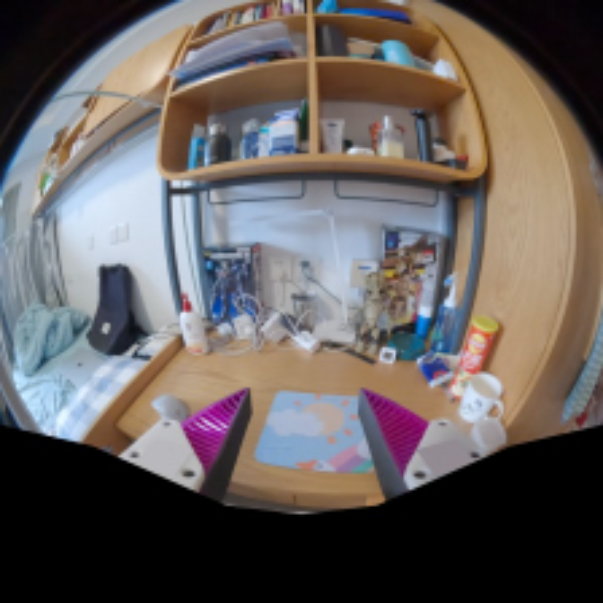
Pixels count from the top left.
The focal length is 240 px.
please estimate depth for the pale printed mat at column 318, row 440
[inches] Its depth is about 16.3 inches.
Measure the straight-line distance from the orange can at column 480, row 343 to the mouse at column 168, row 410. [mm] They're about 717 millimeters apart.
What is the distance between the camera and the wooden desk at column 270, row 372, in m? Its depth is about 0.626 meters.
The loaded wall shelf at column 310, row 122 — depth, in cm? It's 40.3 centimeters away.
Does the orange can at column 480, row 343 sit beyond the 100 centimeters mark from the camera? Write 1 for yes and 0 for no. 0
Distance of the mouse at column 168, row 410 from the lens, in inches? 16.9 inches, roughly.
